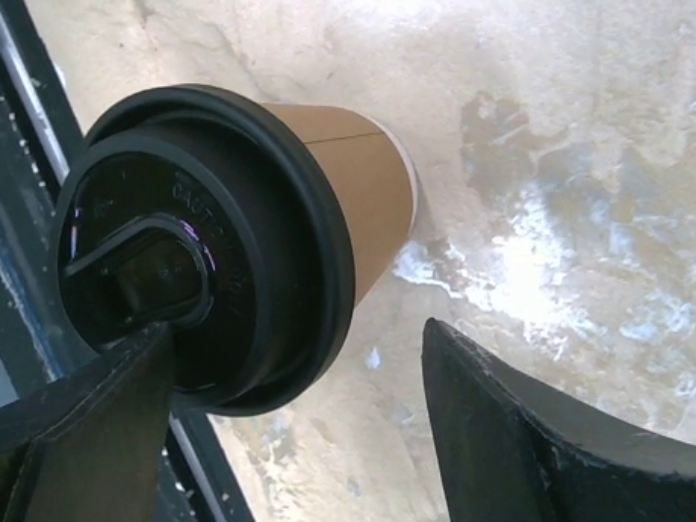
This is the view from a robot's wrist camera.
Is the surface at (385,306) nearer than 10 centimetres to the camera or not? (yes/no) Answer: No.
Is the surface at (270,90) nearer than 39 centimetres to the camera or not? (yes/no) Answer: Yes.
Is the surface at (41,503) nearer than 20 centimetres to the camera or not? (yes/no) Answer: Yes.
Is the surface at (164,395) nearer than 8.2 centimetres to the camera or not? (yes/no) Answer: No.
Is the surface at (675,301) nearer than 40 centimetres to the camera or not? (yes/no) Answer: Yes.
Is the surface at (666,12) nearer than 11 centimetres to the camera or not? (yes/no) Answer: No.
